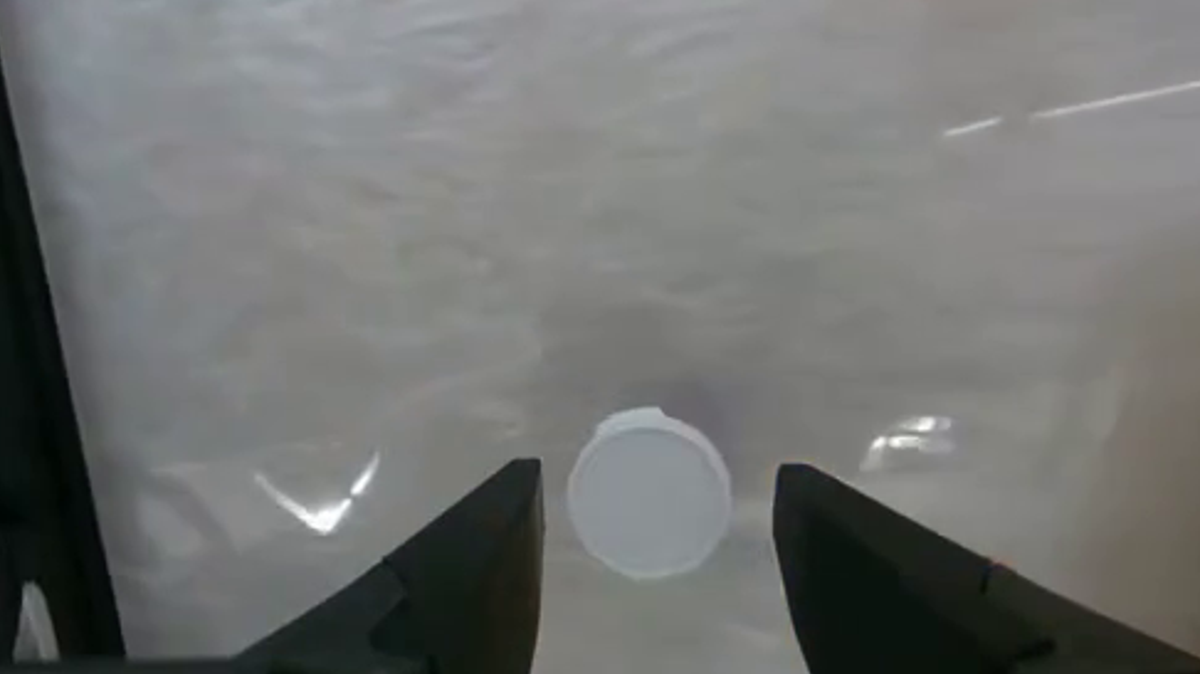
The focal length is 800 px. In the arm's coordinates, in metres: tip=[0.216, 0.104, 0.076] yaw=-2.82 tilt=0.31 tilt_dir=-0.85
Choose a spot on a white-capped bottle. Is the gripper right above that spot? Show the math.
White-capped bottle: at (645, 492)
Where the gripper would land: (669, 457)
Error right in the image ≈ -0.004 m
Error up in the image ≈ -0.006 m
Image right, in the arm's axes = (cos(yaw), sin(yaw)) = (cos(-2.82), sin(-2.82)) = (-0.949, -0.316)
Image up, in the arm's axes = (-sin(yaw), cos(yaw)) = (0.316, -0.949)
Move = error right × image right + error up × image up = -0.004 × (-0.949, -0.316) + (-0.006) × (0.316, -0.949) = (0.002, 0.007) m
New position = tip + move = (0.216, 0.104) + (0.002, 0.007) = (0.218, 0.111) m
Distance to move = √(0.002² + 0.007²) = 0.007 m
Lined up (within 0.02 m)? 0.007 < 0.02, so yes
